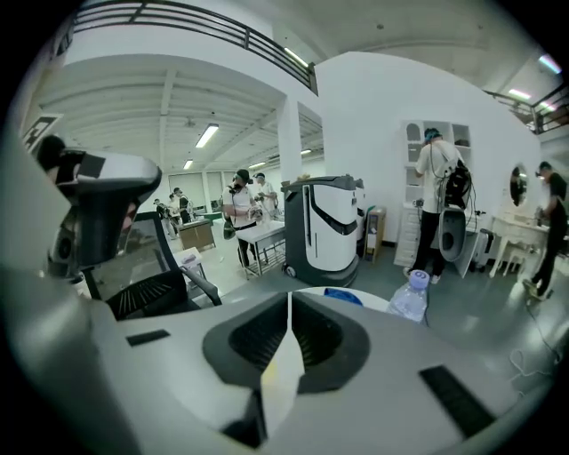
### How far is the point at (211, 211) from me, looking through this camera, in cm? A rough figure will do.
509 centimetres

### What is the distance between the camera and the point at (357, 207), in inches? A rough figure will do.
62 inches

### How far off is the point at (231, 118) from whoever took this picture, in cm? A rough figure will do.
210 centimetres

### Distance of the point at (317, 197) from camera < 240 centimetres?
yes

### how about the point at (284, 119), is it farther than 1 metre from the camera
yes

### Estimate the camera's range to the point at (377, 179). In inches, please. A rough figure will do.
68 inches

